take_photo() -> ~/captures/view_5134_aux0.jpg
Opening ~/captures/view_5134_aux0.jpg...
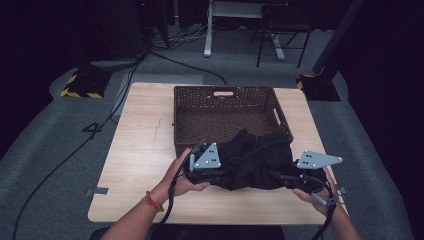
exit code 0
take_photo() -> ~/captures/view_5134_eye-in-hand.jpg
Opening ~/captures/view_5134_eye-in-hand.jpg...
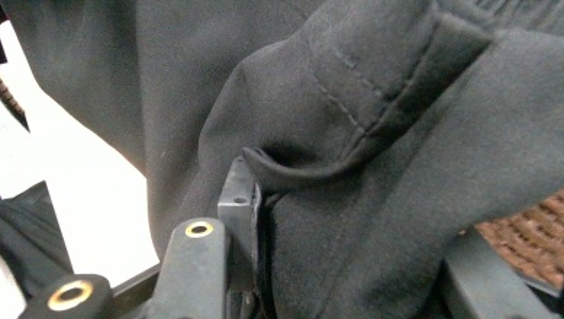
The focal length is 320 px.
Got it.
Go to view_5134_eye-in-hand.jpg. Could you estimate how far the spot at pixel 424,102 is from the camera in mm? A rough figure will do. About 65 millimetres
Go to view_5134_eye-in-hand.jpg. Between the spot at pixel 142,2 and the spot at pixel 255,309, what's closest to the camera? The spot at pixel 255,309
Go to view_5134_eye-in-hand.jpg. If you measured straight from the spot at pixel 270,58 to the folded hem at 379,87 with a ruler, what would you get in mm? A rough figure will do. About 39 millimetres
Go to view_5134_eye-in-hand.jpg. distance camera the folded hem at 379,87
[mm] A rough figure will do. About 66 millimetres
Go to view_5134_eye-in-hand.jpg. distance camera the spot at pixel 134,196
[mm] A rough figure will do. About 263 millimetres
